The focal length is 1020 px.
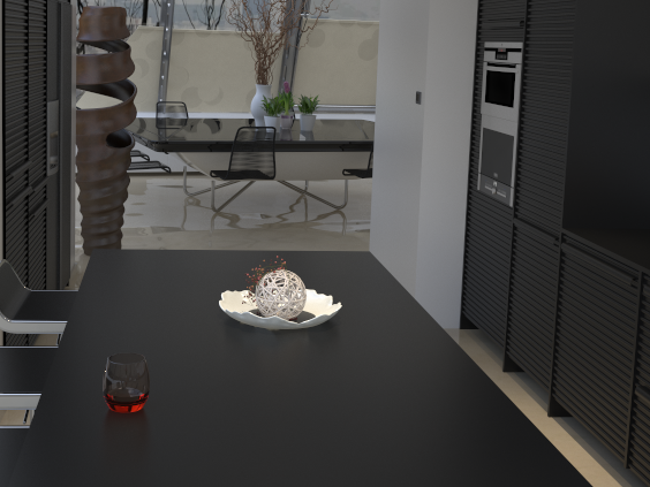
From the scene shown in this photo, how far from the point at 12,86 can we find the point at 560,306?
256cm

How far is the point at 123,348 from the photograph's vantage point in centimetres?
251

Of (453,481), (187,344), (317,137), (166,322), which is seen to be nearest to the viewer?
(453,481)

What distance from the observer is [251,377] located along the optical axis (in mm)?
2338

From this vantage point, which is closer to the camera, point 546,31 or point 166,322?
point 166,322

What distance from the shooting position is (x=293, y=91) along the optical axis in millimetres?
12811

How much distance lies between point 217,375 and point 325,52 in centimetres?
1072

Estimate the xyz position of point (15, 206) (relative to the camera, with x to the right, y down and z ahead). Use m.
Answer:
(-1.40, -0.17, 4.57)

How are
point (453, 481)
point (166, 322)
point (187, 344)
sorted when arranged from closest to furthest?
point (453, 481)
point (187, 344)
point (166, 322)

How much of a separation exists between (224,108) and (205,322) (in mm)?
10065

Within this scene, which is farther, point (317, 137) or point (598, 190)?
point (317, 137)

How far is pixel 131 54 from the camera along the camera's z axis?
467 inches

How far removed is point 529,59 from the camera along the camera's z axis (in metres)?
4.88

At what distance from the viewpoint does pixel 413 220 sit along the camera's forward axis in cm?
598

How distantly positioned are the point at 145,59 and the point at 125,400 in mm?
10328

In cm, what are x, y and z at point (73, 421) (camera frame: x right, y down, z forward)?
(-50, 35, 202)

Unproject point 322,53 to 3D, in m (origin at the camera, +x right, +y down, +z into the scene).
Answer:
(-0.04, -2.39, 12.70)

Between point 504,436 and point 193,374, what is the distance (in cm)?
72

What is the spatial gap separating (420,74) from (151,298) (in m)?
3.23

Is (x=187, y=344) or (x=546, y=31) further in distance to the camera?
(x=546, y=31)

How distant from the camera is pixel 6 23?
416 centimetres

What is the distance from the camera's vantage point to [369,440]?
2.00 metres

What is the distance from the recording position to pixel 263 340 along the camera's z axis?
262 centimetres
